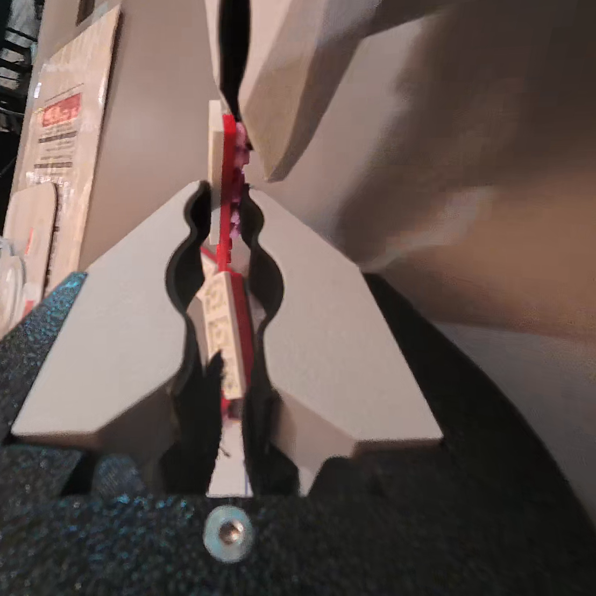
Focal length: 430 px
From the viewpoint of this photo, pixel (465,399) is 0.078 m away.
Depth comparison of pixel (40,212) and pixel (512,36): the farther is pixel (40,212).
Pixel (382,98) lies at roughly 0.141 m from the camera.
